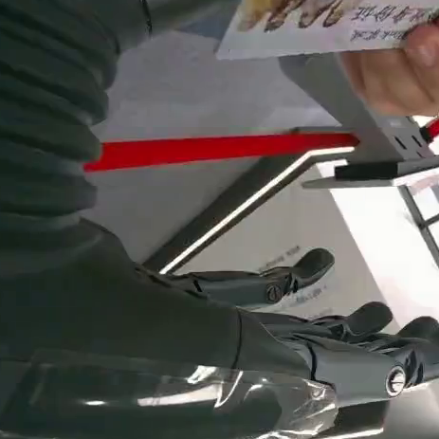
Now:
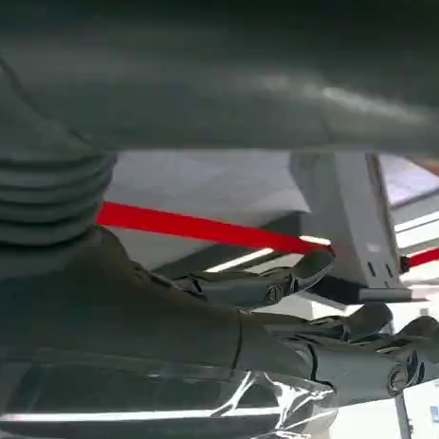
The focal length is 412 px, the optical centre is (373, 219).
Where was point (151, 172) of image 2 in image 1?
[135, 129]
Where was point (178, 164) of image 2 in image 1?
[159, 112]
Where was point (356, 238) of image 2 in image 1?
[376, 118]
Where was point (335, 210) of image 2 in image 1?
[342, 99]
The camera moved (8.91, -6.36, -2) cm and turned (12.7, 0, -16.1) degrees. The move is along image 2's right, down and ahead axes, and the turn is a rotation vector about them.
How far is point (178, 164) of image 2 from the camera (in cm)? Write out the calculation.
Same point in image 1: (159, 112)
Lens distortion: small
Without the rotation = (159, 112) rotated by (-12.7, 0, 16.1) degrees = (193, 153)
Disparity in x = 193 - 178 = 15 px
Pixels from centre = 193 - 373 = -180 px
Depth = (focal length * move right - pixels from centre * move ahead) / disparity = (412 * 8.91 - (-180) * (-2)) / 15 = (3670.92 - 360) / 15 = 3310.92 / 15 = 220.7 cm
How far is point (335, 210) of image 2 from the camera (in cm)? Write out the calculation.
Same point in image 1: (342, 99)
Lens distortion: small
Without the rotation = (342, 99) rotated by (-12.7, 0, 16.1) degrees = (364, 189)
Disparity in x = 364 - 335 = 29 px
Pixels from centre = 364 - 373 = -9 px
Depth = (focal length * move right - pixels from centre * move ahead) / disparity = (412 * 8.91 - (-9) * (-2)) / 29 = (3670.92 - 18) / 29 = 3652.92 / 29 = 126.0 cm
